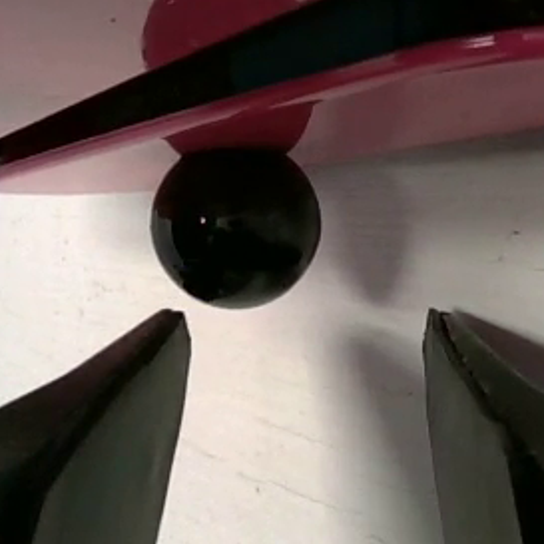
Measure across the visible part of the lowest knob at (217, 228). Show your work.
Actual size: about 3.0 cm
Edges: (152, 228), (319, 228)
Size in the image = 319 - 152 = 167 px
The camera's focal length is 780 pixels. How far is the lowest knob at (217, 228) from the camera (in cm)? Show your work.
Distance = focal length * actual size / size in the image = 780 * 3.0 / 167 = 14.0 cm
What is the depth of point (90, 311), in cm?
26.8
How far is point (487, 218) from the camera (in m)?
0.14
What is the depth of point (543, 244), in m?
0.13
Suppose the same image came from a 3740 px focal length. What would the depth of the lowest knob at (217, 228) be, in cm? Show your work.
Distance = focal length * actual size / size in the image = 3740 * 3.0 / 167 = 67.2 cm
